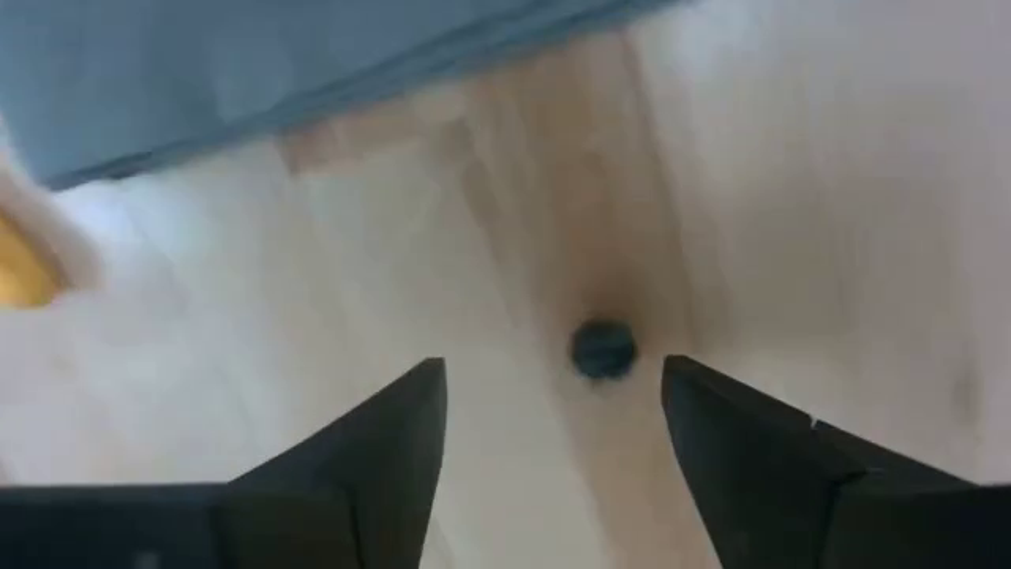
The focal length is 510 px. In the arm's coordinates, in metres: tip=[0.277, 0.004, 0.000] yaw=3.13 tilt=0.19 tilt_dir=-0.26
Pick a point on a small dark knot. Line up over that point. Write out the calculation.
Small dark knot: pixel (601, 348)
Spot straight below the gripper: (562, 347)
Gap right in the image ≈ 0.009 m
Gap up in the image ≈ 0.001 m
Image right, in the arm's axes = (cos(yaw), sin(yaw)) = (cos(3.13), sin(3.13)) = (-1.000, 0.012)
Image up, in the arm's axes = (-sin(yaw), cos(yaw)) = (-0.012, -1.000)
Move = gap right × image right + gap up × image up = 0.009 × (-1.000, 0.012) + 0.001 × (-0.012, -1.000) = (-0.009, -0.001) m
New position = tip + move = (0.277, 0.004) + (-0.009, -0.001) = (0.268, 0.003) m
Distance to move = √((-0.009)² + (-0.001)²) = 0.009 m
Lined up already (within 0.02 m)? 0.009 < 0.02, so yes
